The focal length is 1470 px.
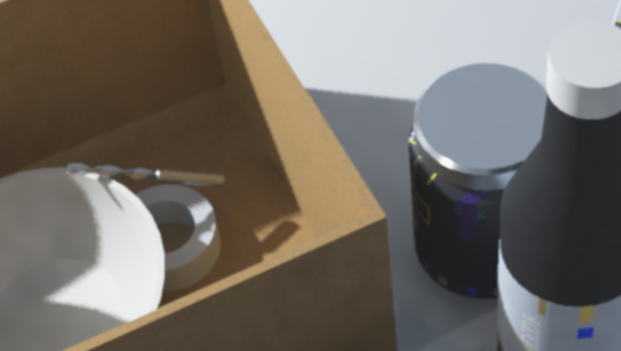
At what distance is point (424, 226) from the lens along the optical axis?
2.236 ft

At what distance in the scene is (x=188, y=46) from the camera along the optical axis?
76.6 centimetres

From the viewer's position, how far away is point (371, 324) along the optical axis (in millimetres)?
656

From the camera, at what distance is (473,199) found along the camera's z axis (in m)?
0.639

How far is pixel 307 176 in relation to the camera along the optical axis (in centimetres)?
69.4

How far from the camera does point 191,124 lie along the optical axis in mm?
786

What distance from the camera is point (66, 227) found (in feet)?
2.379

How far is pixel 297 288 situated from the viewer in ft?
1.990

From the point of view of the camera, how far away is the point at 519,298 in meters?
0.585
